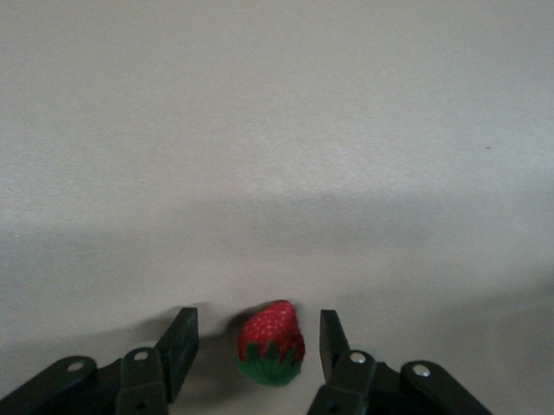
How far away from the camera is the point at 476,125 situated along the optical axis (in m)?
0.200

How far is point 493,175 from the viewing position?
20.3 centimetres

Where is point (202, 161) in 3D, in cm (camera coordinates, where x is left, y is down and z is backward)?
(3.6, -2.3, -15.7)

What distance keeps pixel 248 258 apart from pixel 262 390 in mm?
65

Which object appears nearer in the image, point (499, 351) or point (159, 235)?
point (159, 235)

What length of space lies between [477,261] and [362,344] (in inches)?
3.44

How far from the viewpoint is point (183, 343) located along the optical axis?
135mm

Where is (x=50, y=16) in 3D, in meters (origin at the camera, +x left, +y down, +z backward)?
(0.097, -0.082, -0.141)

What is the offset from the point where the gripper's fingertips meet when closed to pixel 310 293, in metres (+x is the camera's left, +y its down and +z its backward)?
(-0.026, -0.020, -0.007)

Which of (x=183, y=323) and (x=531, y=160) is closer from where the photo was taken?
(x=183, y=323)

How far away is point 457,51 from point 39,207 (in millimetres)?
233

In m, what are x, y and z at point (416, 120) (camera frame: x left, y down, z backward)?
(-0.078, -0.051, -0.189)

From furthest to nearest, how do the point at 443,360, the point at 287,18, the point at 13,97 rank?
the point at 443,360, the point at 287,18, the point at 13,97

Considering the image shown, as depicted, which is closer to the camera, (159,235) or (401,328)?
(159,235)

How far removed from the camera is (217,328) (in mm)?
158

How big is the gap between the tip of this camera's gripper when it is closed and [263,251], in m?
0.043

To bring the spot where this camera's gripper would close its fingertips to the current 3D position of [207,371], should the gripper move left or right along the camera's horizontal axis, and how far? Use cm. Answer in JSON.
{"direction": "left", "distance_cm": 2.4}

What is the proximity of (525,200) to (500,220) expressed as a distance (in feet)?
0.079

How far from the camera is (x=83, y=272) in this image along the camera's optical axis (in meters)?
0.143

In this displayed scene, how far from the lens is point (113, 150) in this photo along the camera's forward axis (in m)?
0.147

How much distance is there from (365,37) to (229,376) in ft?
0.619

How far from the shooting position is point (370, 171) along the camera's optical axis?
181mm

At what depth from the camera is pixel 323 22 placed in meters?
0.174

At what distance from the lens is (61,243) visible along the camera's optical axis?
141 millimetres

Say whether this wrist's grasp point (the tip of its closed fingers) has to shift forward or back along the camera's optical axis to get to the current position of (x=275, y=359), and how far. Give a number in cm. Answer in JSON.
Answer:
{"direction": "back", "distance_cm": 2.7}

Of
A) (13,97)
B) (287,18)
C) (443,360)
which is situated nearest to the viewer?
(13,97)

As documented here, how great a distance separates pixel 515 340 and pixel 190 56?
247 millimetres
